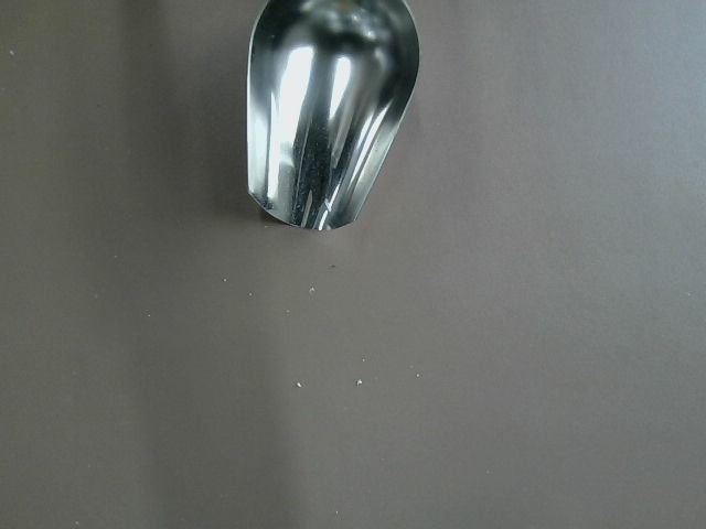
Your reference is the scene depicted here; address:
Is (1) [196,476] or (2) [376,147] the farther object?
(1) [196,476]

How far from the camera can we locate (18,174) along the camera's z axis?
0.33 meters

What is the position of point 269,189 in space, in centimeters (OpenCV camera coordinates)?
(-5.1, -4.5, 31.0)

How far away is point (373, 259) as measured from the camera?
0.33 metres

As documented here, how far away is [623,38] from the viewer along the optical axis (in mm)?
330

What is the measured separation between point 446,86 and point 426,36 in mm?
34

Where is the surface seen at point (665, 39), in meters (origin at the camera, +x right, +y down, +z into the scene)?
(0.203, -0.146, 0.330)

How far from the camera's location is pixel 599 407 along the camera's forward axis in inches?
13.27

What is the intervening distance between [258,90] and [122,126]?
0.328ft

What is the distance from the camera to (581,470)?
338mm

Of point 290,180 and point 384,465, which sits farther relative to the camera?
point 384,465

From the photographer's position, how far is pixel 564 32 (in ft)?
1.08

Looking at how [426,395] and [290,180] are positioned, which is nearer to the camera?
[290,180]

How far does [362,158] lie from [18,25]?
239 mm

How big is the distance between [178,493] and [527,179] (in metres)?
0.31

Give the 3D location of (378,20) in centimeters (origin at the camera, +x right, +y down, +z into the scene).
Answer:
(1.4, -13.7, 28.9)

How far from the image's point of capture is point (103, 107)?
32.8 cm

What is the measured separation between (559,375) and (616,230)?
0.10 meters

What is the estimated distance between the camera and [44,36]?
1.070ft

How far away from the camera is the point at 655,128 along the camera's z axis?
1.089 ft

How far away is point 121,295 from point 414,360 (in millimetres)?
195
